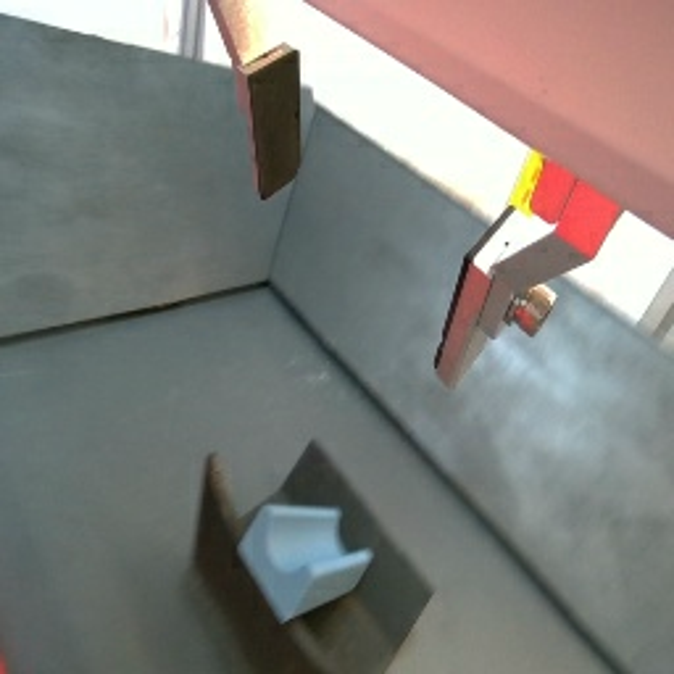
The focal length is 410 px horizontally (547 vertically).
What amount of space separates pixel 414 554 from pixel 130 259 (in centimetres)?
33.4

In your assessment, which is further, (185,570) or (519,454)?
(519,454)

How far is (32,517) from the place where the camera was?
0.842 feet

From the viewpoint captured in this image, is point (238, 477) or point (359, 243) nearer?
point (238, 477)

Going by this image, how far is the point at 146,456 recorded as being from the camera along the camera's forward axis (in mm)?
311

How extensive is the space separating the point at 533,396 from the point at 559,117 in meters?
0.373

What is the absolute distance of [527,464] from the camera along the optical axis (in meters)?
0.374

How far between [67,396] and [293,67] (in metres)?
0.286

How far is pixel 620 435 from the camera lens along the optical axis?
36.2cm

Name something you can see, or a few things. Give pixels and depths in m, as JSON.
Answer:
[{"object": "fixture", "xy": [233, 538], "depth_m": 0.227}]

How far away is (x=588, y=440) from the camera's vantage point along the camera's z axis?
36.7cm

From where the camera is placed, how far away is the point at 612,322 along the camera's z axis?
0.395 metres

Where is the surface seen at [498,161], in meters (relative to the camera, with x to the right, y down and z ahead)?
(0.224, -0.177, 0.541)

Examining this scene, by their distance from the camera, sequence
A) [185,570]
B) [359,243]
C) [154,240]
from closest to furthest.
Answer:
[185,570] → [154,240] → [359,243]

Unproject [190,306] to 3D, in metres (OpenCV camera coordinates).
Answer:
(-0.151, -0.027, 0.451)

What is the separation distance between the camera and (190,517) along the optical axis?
0.957 ft

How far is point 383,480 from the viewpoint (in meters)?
0.373

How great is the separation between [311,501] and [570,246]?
0.843ft
